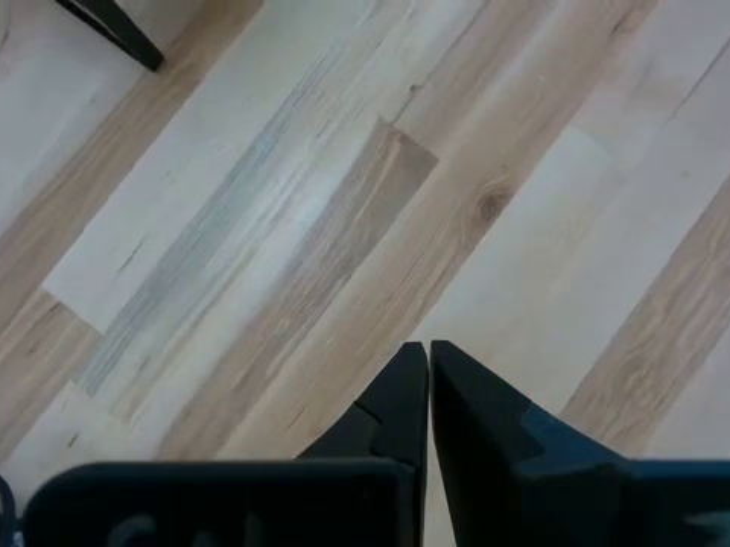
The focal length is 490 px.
Operator: Depth reading at the spot at x=545, y=292?
Robot: approx. 26.1 centimetres
Operator: Depth reading at the spot at x=590, y=309?
Robot: approx. 26.0 centimetres
Operator: Depth reading at the spot at x=291, y=456?
Robot: approx. 25.9 centimetres
